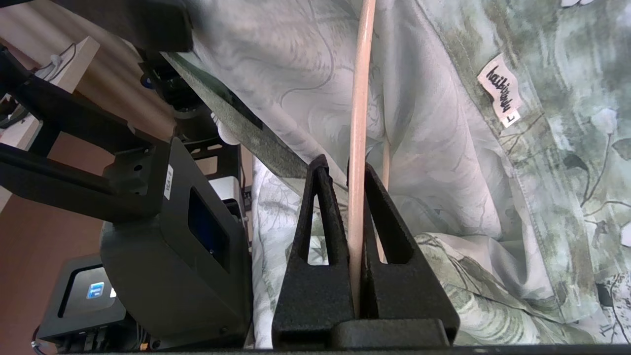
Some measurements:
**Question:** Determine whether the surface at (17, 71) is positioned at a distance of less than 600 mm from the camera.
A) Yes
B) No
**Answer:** A

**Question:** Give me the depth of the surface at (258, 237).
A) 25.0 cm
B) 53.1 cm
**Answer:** B

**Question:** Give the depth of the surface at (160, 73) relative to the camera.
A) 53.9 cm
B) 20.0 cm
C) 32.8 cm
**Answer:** A

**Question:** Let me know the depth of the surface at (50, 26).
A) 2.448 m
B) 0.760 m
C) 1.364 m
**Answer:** C

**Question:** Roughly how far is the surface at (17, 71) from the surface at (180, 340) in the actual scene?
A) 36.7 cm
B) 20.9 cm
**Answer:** A

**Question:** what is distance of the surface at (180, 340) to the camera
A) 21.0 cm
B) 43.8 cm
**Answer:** B

